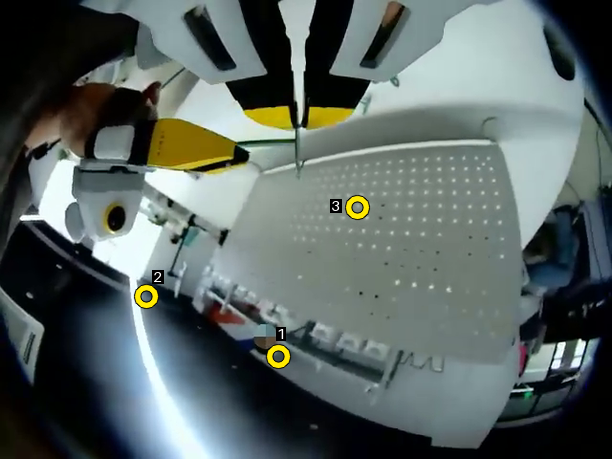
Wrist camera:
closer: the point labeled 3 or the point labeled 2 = point labeled 3
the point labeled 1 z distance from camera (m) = 2.67
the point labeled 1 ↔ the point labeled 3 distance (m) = 3.13
